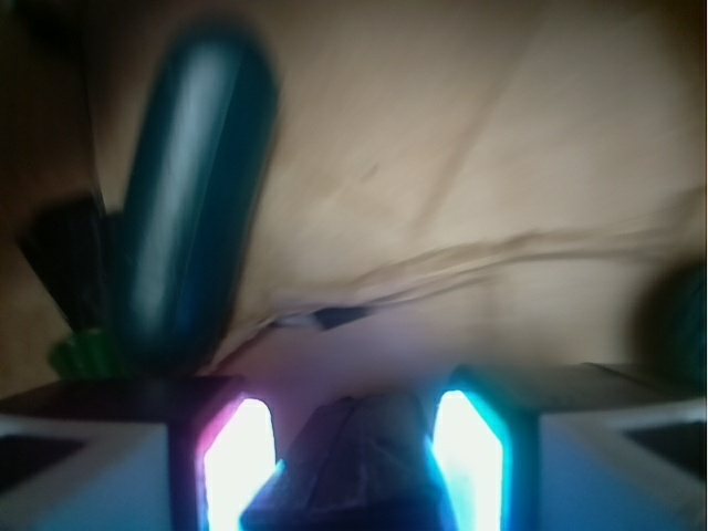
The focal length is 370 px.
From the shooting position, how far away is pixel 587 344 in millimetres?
97

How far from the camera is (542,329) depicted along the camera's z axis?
0.320 feet

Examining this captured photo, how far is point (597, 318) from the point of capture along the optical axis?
0.319ft

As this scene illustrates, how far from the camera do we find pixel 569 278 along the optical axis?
0.319 feet

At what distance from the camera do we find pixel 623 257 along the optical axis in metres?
0.10

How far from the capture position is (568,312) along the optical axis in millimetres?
97
